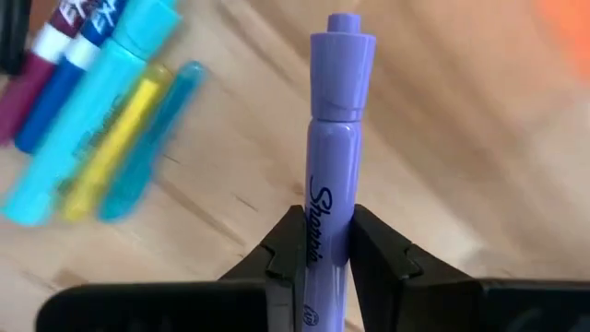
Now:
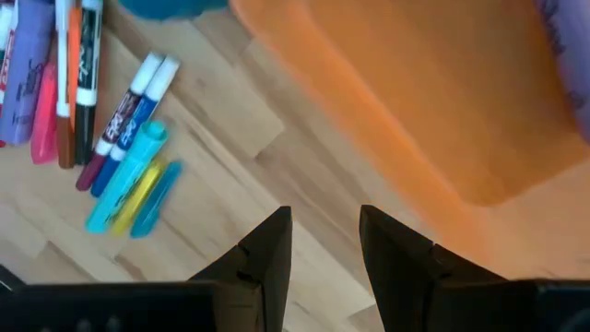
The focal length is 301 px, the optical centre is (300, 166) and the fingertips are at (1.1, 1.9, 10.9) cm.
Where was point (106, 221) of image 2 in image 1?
[50, 195]
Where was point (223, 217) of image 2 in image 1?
[268, 159]
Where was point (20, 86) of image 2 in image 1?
out of view
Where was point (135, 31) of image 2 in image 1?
out of view
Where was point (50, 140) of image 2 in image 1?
out of view
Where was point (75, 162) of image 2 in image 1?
out of view
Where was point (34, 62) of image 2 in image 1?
out of view
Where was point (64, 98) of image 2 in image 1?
out of view
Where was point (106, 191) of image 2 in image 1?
[50, 137]
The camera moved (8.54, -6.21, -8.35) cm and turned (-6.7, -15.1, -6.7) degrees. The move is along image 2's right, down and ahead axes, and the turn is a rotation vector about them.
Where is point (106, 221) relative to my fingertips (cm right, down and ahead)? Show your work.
Match in image 1: (50, 195)
Lens distortion: small
Without the rotation = (50, 195) rotated by (6.7, 15.1, 6.7) degrees = (162, 137)
Disparity in y = 137 - 221 = -84 px
Pixels from centre = 137 - 166 = -29 px
Depth = (focal length * move down - pixels from centre * move ahead) / disparity = (301 * (-6.21) - (-29) * (-8.35)) / (-84) = (-1869.21 - 242.15) / (-84) = -2111.36 / (-84) = 25.1 cm
Right of the camera ≈ -16.4 cm
Down from the camera ≈ 4.7 cm
From the fingertips = (right, down, depth) - fingertips = (-16.4, 4.7, 25.1) - (1.1, 1.9, 10.9) = (-17.5, 2.8, 14.2) cm
Between the fingers? no
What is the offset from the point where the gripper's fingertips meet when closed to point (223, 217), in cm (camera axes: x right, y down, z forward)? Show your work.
Match in image 1: (268, 159)
Lens distortion: small
Without the rotation = (268, 159) rotated by (6.7, 15.1, 6.7) degrees = (351, 124)
Disparity in x = 351 - 223 = 128 px
Pixels from centre = 351 - 300 = 51 px
Depth = (focal length * move right - pixels from centre * move ahead) / disparity = (301 * 8.54 - 51 * (-8.35)) / 128 = (2570.54 - (-425.85)) / 128 = 2996.39 / 128 = 23.4 cm
Right of the camera = (x - centre x) * depth / focal length = (223 - 300) * 23.4 / 301 = -6.0 cm
Down from the camera = (y - centre y) * depth / focal length = (217 - 166) * 23.4 / 301 = 4.0 cm
From the fingertips = (right, down, depth) - fingertips = (-6.0, 4.0, 23.4) - (1.1, 1.9, 10.9) = (-7.1, 2.1, 12.5) cm
Between the fingers? no
